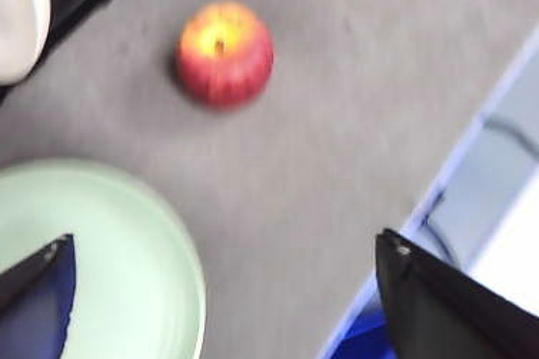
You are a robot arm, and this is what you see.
Q1. Gust hitting the green plate @ <136, 332> on its outward-facing side: would it move right or left in the photo?
A1. Right

Q2. Going by the picture, should the green plate @ <136, 332> be shifted right or left to make it less off-centre?
A2. Right

